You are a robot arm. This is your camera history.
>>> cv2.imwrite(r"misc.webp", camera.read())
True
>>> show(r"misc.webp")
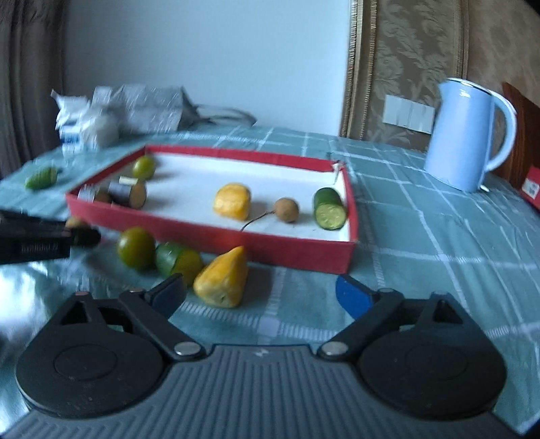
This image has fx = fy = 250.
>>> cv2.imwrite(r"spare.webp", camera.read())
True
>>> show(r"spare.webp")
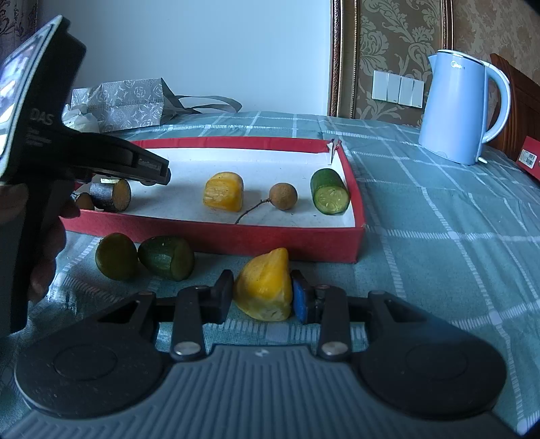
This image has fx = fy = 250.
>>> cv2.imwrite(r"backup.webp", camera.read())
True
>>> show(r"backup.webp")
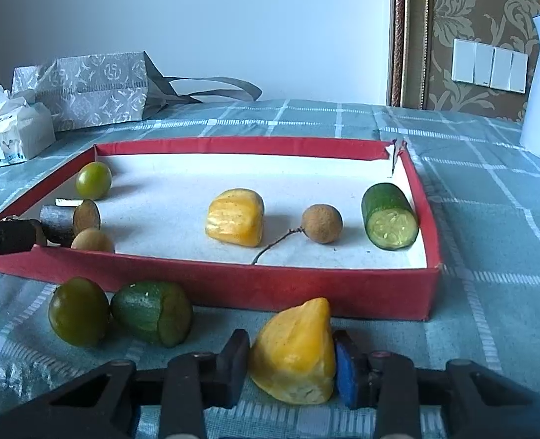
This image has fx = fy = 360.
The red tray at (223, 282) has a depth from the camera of 180 millimeters.
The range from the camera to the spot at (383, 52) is 700 millimeters.
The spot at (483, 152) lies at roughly 413 millimeters from the camera.
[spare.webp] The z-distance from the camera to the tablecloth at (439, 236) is 208 millimeters.
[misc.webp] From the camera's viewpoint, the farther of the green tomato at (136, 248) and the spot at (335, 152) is the spot at (335, 152).
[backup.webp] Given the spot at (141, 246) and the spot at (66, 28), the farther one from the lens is the spot at (66, 28).
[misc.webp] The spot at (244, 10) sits 616 millimeters from the camera.
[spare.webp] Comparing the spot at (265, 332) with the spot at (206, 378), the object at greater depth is the spot at (265, 332).
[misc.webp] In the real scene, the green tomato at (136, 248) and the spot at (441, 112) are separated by 616 millimeters, point to point.
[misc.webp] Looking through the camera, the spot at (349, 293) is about 114 millimeters away.
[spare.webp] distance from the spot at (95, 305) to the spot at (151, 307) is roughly 111 millimeters
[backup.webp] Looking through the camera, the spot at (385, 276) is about 165 millimeters away.
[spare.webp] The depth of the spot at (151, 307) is 76 millimeters.
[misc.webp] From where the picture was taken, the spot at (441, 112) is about 423 millimeters away.
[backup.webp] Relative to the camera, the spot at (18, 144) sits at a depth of 453 millimeters.
